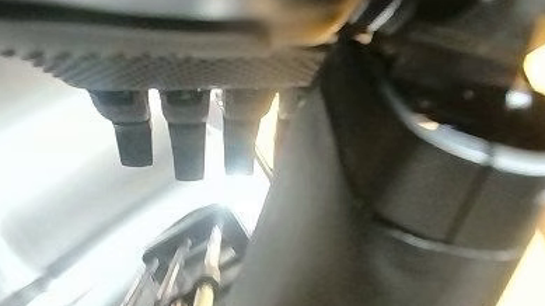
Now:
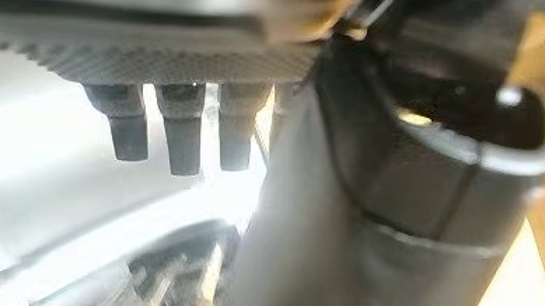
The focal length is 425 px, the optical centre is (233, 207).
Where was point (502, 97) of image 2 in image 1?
on the gripper
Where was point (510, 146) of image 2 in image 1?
on the gripper
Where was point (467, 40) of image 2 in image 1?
on the gripper
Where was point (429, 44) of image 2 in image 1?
on the gripper
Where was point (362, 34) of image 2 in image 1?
on the gripper
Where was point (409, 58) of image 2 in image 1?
on the gripper
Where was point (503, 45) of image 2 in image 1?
on the gripper
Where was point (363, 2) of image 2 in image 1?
on the gripper
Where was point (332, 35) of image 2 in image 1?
on the gripper
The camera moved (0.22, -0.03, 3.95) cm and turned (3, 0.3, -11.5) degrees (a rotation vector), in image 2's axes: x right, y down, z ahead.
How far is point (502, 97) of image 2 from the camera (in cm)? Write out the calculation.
In image 1: it moves with the camera, so can't triangulate
Estimated depth: about 5.5 cm
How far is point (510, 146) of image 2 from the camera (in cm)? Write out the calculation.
In image 1: it moves with the camera, so can't triangulate
Estimated depth: about 5.1 cm
